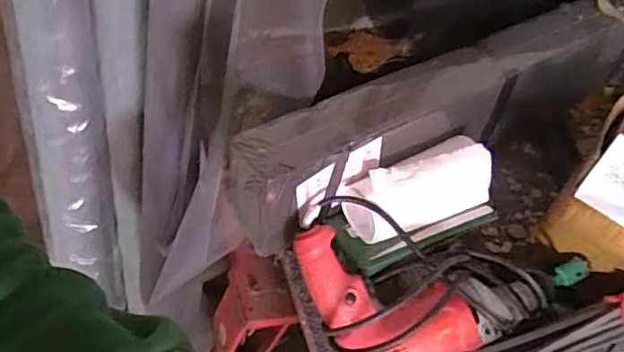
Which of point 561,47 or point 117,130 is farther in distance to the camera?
point 117,130

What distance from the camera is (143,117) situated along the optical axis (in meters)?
0.865

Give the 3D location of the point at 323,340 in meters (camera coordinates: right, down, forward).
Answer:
(0.012, 0.179, 0.664)

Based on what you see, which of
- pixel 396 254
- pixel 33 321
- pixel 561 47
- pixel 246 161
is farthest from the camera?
pixel 561 47

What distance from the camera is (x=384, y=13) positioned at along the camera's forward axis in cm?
83.1

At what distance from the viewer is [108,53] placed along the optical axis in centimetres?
84.0

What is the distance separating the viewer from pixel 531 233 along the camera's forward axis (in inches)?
29.96

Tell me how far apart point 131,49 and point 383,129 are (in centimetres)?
41.0

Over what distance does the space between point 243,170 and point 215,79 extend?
0.473 meters

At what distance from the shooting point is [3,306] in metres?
0.289

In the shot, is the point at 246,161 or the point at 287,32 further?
the point at 287,32

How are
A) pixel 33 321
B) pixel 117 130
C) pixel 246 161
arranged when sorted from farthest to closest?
pixel 117 130 → pixel 246 161 → pixel 33 321

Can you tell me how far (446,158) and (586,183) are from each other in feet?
0.469

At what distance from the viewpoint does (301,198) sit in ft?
1.983

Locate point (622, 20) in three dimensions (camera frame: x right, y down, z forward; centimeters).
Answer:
(39.0, -19.5, 76.4)

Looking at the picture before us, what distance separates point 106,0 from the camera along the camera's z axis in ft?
2.636

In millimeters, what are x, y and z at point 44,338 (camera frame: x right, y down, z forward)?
(-123, 75, 281)

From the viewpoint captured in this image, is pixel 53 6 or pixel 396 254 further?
pixel 53 6

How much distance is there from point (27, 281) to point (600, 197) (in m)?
0.546

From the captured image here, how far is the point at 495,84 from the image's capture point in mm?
677

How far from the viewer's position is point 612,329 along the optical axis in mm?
605

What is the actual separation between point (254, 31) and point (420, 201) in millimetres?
447

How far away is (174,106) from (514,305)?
0.507 meters
